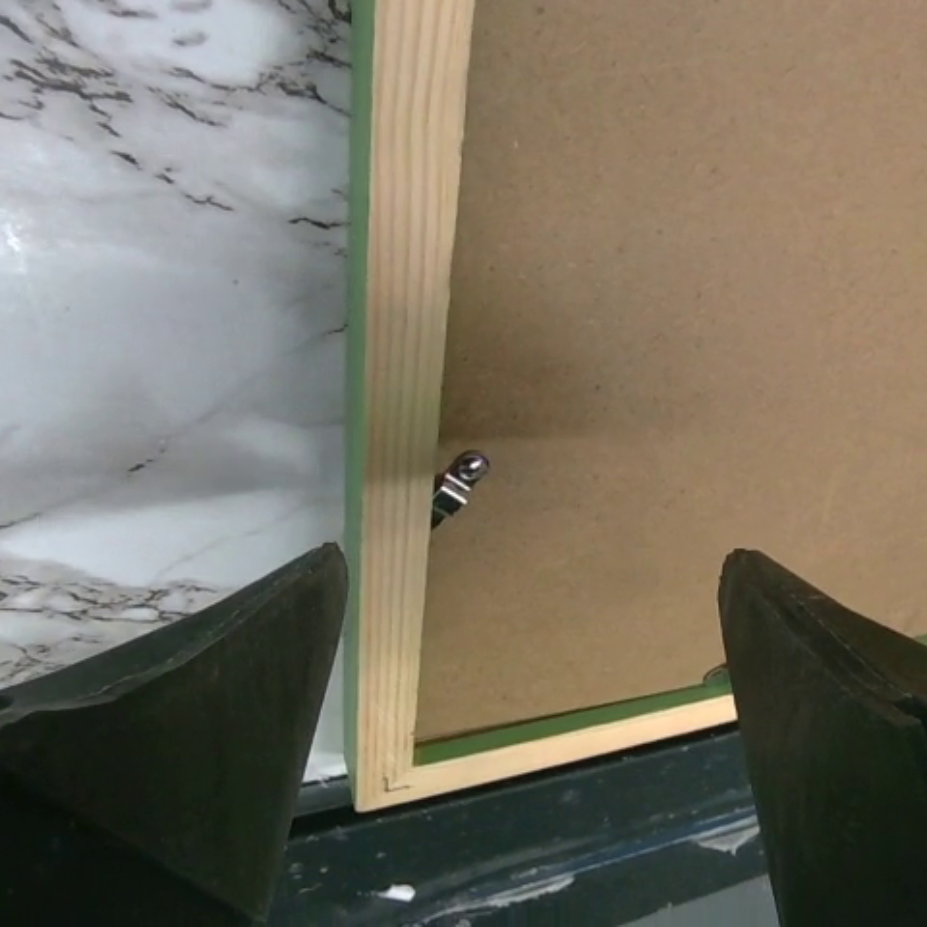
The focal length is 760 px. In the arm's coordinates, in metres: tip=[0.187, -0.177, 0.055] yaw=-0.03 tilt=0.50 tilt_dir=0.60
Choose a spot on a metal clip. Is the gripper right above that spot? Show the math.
Metal clip: pixel (472, 464)
Spot straight below the gripper: (479, 475)
Gap right in the picture: about -0.001 m
Gap up in the picture: about 0.004 m
Picture right, in the arm's axes = (cos(yaw), sin(yaw)) = (cos(-0.03), sin(-0.03)) = (1.000, -0.030)
Picture up, in the arm's axes = (-sin(yaw), cos(yaw)) = (0.030, 1.000)
Move = gap right * picture right + gap up * picture up = -0.001 * (1.000, -0.030) + 0.004 * (0.030, 1.000) = (-0.001, 0.004) m
Target = tip + move = (0.187, -0.177) + (-0.001, 0.004) = (0.186, -0.173) m
Distance to move = sqrt((-0.001)^2 + 0.004^2) = 0.004 m
Lined up (within 0.02 m)? 0.004 < 0.02, so yes
